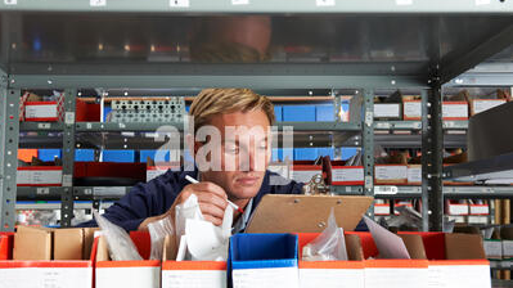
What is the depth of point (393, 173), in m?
3.71
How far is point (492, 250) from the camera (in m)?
3.47
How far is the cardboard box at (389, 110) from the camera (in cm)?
383.0
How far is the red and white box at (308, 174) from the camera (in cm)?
330.2
